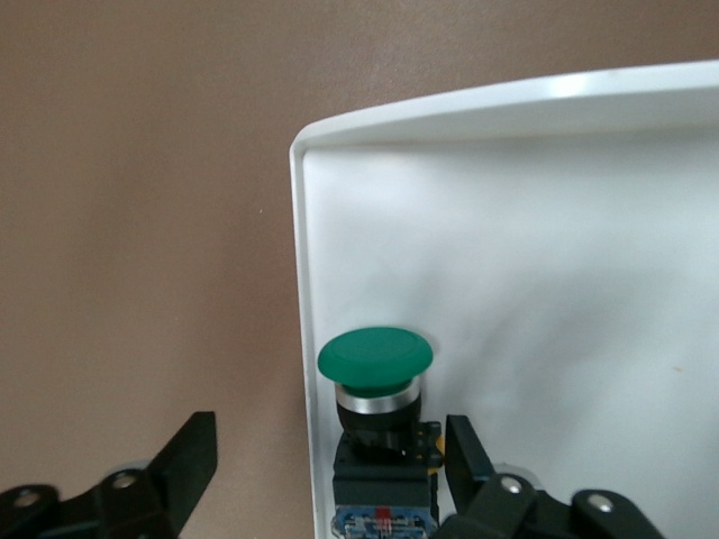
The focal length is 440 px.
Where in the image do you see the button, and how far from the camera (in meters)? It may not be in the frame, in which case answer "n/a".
<373, 356>, 0.143 meters
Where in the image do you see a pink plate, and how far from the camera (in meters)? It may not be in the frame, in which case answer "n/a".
n/a
